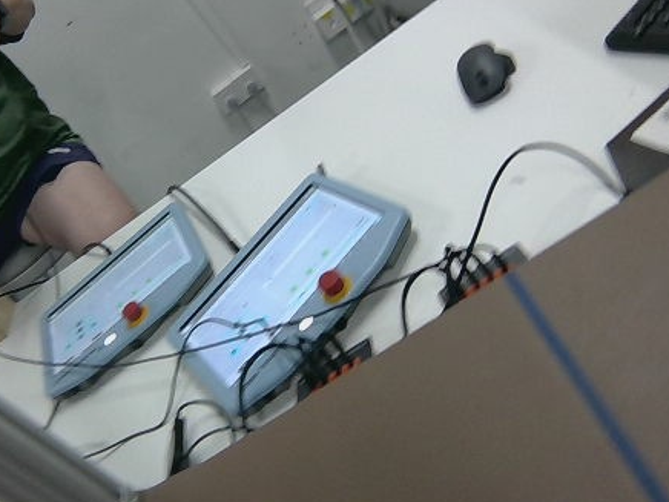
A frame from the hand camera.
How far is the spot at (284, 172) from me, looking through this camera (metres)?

1.076 m

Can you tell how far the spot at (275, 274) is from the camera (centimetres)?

87.7 cm

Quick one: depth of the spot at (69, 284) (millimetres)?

1215 mm

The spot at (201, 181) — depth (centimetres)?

120.4 cm

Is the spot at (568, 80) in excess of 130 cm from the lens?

No

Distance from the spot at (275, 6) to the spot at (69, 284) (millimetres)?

1439 mm

